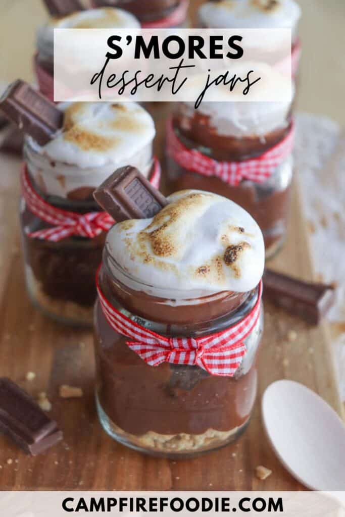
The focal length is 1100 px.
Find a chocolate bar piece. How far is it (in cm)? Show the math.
Location: (129, 196)
Endpoints: (96, 189), (167, 203)
Size in the image = √((167 - 96)² + (203 - 189)²) = 72 px
True size ≈ 2.8 cm
Depth = focal length × true size / size in the image = 1100 × 2.8 / 72 = 42.8 cm
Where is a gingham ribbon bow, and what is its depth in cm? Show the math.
Location: (185, 349)
Endpoints: (110, 326), (245, 349)
Size in the image = √((245 - 110)² + (349 - 326)²) = 137 px
True size ≈ 5.3 cm
Depth = focal length × true size / size in the image = 1100 × 5.3 / 137 = 42.6 cm
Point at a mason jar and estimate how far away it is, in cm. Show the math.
Location: (71, 252)
Endpoints: (48, 315), (109, 107)
Size in the image = √((109 - 48)² + (315 - 107)²) = 217 px
True size ≈ 9.8 cm
Depth = focal length × true size / size in the image = 1100 × 9.8 / 217 = 49.7 cm
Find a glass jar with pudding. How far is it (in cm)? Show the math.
Location: (181, 327)
Endpoints: (165, 455), (196, 191)
Size in the image = √((196 - 165)² + (455 - 191)²) = 266 px
True size ≈ 10.3 cm
Depth = focal length × true size / size in the image = 1100 × 10.3 / 266 = 42.6 cm
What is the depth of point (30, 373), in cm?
49.6
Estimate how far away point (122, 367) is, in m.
0.435
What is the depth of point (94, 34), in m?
0.555
